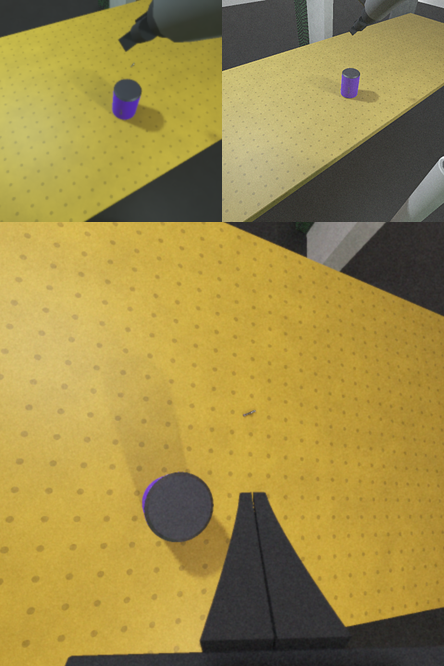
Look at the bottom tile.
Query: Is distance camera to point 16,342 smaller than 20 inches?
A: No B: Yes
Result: B
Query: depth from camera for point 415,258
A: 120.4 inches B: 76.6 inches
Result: B
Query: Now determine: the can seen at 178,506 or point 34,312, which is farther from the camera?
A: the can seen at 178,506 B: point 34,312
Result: B
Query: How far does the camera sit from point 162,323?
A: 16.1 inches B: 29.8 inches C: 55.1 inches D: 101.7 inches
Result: A
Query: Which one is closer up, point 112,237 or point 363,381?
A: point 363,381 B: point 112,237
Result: B
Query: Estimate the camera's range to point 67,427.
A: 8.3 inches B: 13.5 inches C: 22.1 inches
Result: B
